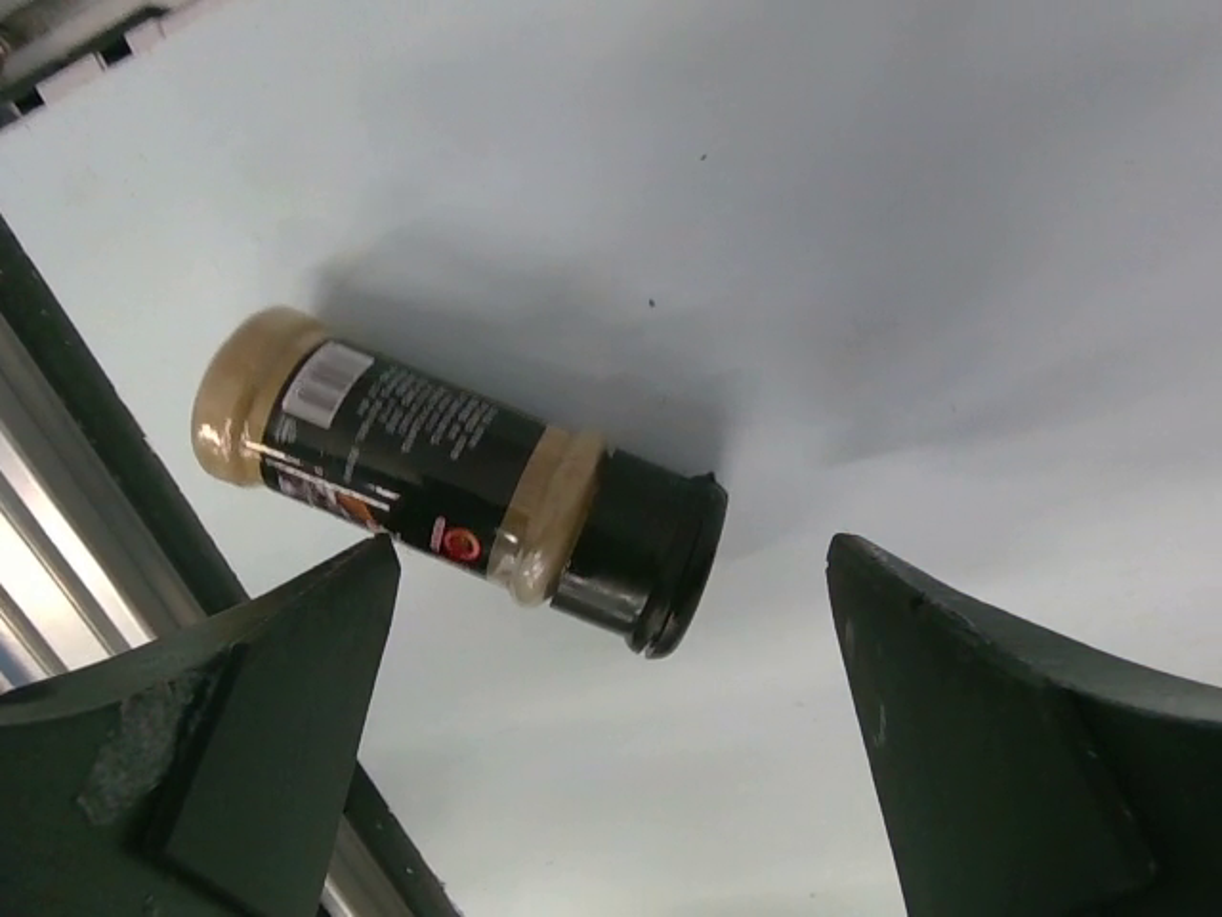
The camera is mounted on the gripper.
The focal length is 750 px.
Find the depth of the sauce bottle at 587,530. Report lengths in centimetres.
About 14.5 centimetres.
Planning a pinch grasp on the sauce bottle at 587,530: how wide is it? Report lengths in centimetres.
About 3.3 centimetres.
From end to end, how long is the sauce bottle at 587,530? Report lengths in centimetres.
About 10.8 centimetres.
